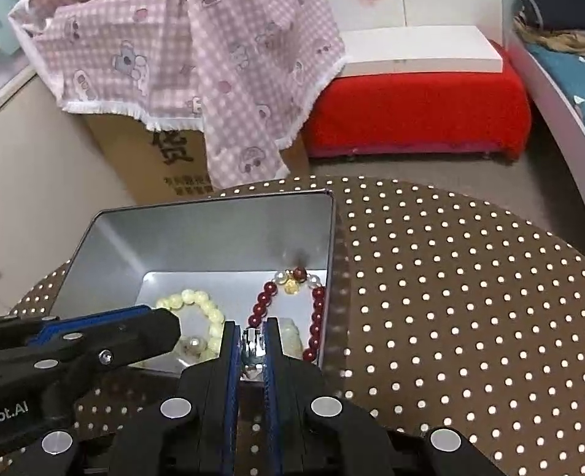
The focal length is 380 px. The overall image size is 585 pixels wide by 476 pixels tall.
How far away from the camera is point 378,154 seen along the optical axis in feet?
4.387

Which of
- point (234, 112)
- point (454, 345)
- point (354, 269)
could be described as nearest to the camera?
point (454, 345)

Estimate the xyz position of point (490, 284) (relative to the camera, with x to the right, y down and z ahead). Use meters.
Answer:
(0.115, 0.026, 0.198)

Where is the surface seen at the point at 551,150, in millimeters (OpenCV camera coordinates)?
(1001, -331, 1179)

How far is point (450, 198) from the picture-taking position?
24.4cm

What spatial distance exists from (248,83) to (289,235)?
59.5cm

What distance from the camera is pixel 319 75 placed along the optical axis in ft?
3.425

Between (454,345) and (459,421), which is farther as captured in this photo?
(454,345)

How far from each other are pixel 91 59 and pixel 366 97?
0.776 metres

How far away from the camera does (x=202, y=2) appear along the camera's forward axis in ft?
1.893

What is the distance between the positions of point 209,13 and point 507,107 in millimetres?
932

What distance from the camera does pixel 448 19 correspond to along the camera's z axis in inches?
45.10

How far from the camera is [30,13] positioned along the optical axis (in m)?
0.600

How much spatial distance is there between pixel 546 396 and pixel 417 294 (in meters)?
0.096

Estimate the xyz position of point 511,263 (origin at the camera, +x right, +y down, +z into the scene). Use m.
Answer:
(0.133, 0.014, 0.203)

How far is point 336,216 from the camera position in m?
0.165

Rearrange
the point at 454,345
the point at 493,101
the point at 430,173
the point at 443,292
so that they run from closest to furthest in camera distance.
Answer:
the point at 454,345
the point at 443,292
the point at 493,101
the point at 430,173

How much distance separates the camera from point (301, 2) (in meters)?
0.924

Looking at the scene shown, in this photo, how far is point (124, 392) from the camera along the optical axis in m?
0.201

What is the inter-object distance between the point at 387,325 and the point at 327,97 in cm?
102.8

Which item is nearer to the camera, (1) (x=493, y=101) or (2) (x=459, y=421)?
(2) (x=459, y=421)

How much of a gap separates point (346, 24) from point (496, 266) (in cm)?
131.1

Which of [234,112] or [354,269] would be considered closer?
[354,269]
